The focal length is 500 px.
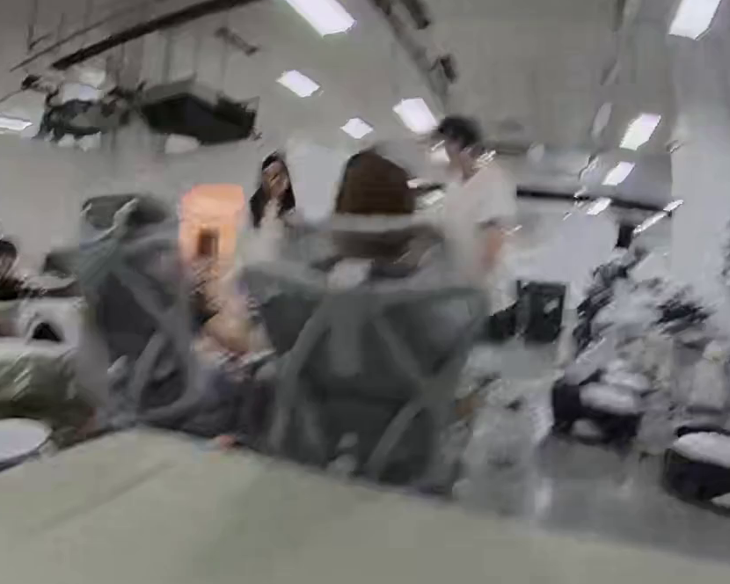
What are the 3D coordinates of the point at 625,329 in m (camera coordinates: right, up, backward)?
(1.796, -0.166, -3.206)

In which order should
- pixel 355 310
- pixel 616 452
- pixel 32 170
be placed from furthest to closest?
pixel 32 170, pixel 616 452, pixel 355 310

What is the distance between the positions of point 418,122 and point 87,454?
23.765ft

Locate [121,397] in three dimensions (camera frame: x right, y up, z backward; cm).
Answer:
(-76.6, -31.9, -142.6)

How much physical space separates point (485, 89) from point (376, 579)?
26.720 ft

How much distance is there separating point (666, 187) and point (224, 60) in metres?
6.589

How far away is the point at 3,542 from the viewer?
54.7 cm

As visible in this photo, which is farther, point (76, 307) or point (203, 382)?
point (76, 307)

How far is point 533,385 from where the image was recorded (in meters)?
4.857

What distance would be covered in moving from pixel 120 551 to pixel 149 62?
25.563 ft

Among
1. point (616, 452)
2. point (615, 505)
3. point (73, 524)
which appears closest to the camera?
point (73, 524)

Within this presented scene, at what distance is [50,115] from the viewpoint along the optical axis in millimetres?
5911

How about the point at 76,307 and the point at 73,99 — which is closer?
the point at 76,307

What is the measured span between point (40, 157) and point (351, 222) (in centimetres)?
703.1

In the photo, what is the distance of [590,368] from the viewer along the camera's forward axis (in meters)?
3.365

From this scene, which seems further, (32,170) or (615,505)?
(32,170)

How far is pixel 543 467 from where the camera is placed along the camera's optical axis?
2.600 meters

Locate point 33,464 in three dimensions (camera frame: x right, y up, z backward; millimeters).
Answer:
(-699, -347, -852)

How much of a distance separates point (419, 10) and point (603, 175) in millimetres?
3466

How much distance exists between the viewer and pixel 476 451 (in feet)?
9.139

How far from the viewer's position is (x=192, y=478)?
0.904 metres

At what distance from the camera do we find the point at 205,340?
4.776 feet

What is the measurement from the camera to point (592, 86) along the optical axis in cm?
700.9
